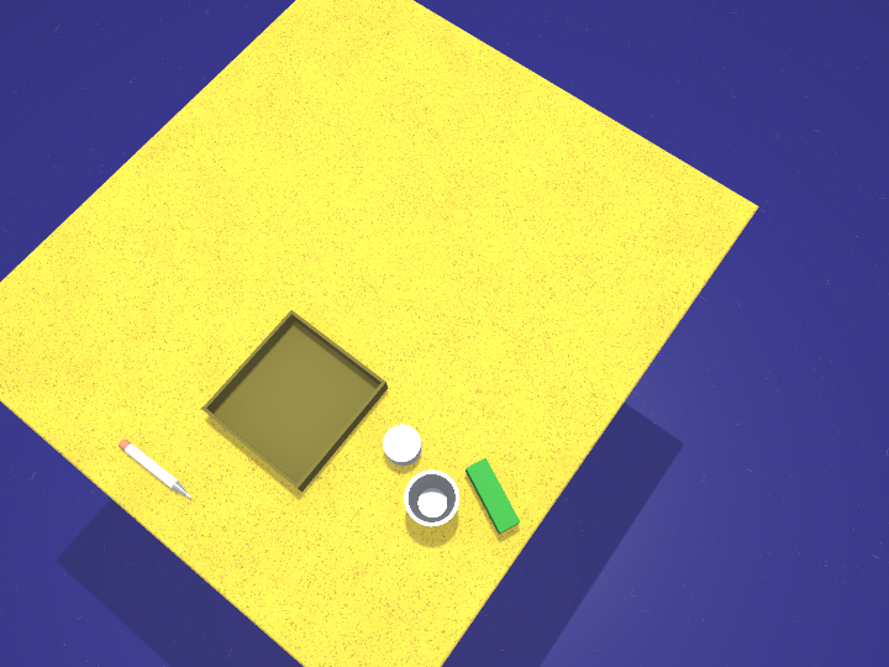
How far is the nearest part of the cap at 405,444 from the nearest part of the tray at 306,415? about 0.036 m
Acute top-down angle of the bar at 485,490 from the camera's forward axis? about 27 deg
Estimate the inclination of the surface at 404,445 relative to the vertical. about 90 deg
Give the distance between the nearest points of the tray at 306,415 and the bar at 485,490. about 0.127 m
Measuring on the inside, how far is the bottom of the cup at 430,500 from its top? about 0.042 m
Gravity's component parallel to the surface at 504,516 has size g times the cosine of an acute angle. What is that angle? about 90 deg
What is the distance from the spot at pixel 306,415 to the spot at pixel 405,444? about 0.121 m
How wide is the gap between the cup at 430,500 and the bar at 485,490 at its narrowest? about 0.023 m
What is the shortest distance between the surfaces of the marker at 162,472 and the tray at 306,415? about 0.073 m
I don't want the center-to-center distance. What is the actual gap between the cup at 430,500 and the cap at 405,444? about 0.024 m
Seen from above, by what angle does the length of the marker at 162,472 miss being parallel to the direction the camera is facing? about 54 deg
